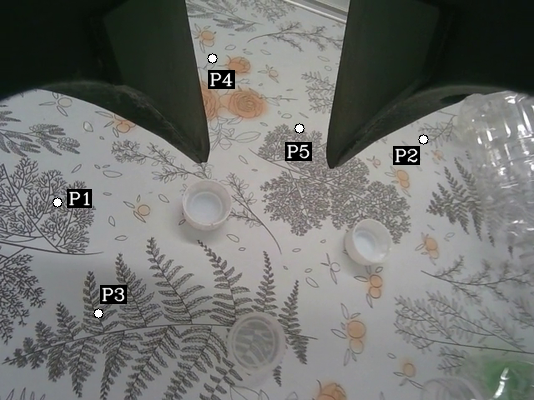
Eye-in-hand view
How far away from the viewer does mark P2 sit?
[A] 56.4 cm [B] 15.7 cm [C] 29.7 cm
C
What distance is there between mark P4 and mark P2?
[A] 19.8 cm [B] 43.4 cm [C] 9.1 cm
A
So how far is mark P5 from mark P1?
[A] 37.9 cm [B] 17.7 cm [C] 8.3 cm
B
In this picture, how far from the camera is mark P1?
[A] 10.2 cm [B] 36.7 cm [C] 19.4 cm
C
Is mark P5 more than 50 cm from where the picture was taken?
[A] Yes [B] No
B
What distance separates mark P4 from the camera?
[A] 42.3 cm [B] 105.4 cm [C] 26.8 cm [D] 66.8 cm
C
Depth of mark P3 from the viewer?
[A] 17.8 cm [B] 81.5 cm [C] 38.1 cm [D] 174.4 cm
A
